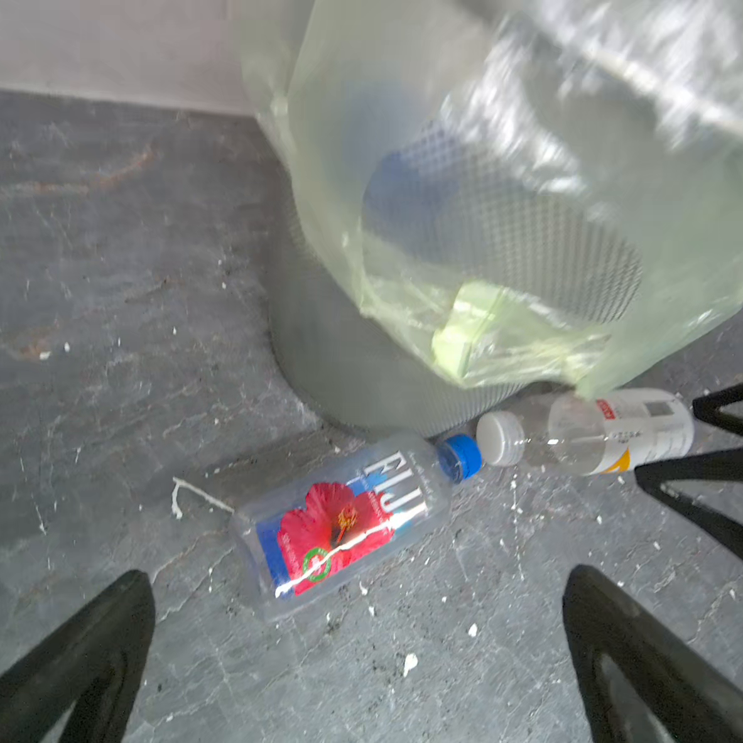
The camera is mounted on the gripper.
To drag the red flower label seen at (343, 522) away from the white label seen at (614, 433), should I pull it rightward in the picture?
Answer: no
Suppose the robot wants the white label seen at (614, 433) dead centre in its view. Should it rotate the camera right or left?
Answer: right
